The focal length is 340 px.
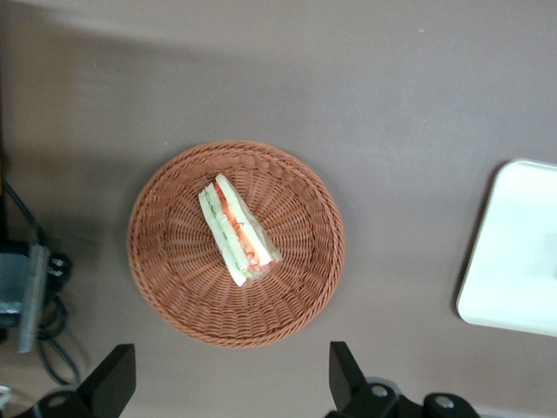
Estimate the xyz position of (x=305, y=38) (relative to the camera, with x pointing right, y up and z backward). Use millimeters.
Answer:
(34, 235, -453)

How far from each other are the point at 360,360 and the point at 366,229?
0.225 m

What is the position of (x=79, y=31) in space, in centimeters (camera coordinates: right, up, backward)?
(-26.4, 23.8, -44.0)

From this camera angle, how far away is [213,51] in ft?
1.481

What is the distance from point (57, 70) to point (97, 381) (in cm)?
48.2

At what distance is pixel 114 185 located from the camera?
1.582ft

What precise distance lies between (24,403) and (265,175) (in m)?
0.544

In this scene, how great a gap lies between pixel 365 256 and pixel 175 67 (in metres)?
0.384

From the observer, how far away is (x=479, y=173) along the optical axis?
0.499 m

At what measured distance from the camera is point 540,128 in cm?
48.8

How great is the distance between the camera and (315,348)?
21.61 inches

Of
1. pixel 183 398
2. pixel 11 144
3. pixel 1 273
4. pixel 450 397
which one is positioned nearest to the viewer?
pixel 450 397

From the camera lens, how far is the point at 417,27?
1.492ft

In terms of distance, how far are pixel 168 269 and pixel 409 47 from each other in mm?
463

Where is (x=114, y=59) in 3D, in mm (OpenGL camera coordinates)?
(-223, 206, -449)

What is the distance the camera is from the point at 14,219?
487 mm

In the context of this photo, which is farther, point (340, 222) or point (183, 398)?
point (183, 398)

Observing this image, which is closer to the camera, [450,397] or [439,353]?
[450,397]

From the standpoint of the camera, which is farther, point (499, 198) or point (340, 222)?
point (499, 198)

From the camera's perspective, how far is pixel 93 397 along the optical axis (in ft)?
0.350

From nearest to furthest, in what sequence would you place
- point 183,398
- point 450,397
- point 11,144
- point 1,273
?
point 450,397 < point 1,273 < point 11,144 < point 183,398

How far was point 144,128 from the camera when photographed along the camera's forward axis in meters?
0.468

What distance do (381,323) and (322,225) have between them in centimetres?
20.5
